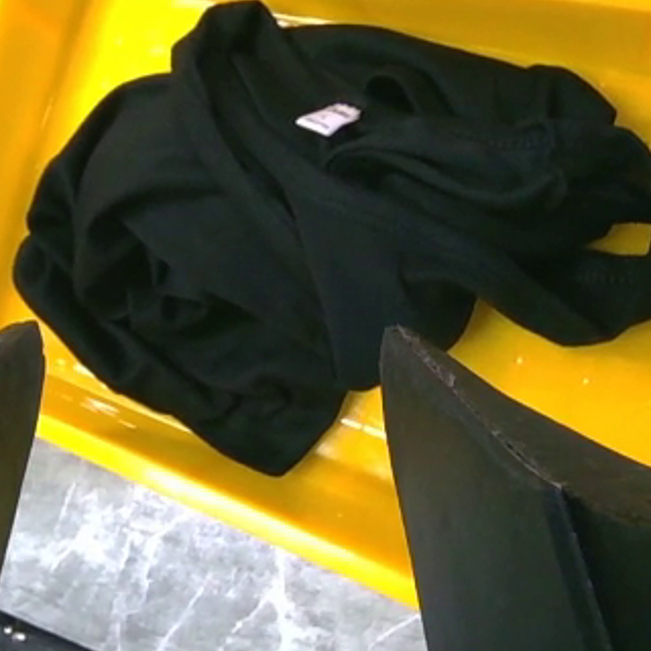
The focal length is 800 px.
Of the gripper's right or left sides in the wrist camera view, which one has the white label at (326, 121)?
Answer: Right
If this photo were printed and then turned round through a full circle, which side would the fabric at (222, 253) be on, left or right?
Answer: Left
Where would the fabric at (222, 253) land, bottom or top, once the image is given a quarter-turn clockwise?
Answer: Top
